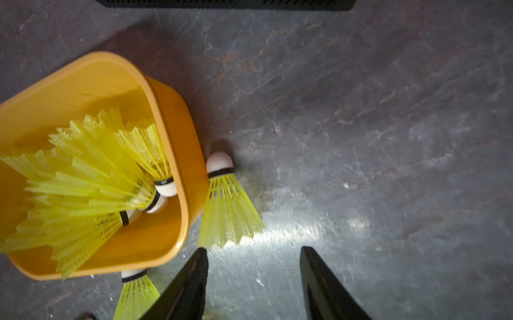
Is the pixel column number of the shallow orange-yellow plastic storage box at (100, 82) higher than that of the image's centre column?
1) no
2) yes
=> 1) no
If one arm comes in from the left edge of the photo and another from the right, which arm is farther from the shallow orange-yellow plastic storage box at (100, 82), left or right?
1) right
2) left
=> 1) right
